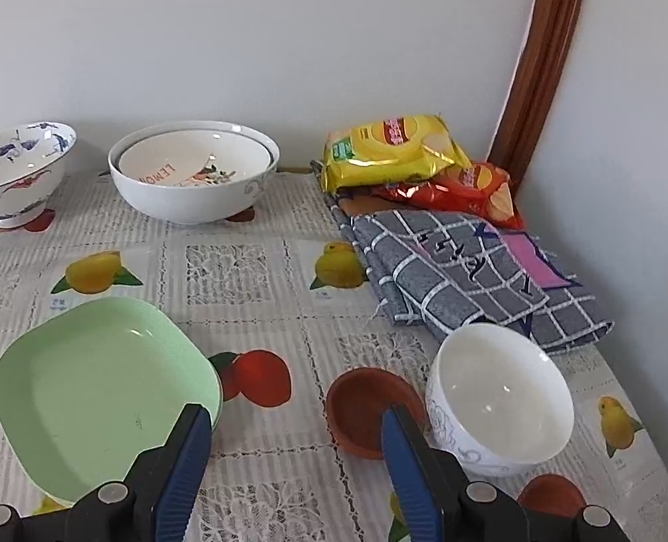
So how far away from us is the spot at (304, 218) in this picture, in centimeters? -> 48.1
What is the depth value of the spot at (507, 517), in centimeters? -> 6.6
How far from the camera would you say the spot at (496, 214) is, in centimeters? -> 49.8
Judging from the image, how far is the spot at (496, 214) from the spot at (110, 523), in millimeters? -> 521
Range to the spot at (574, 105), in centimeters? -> 55.1
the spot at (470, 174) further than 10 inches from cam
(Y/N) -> Y
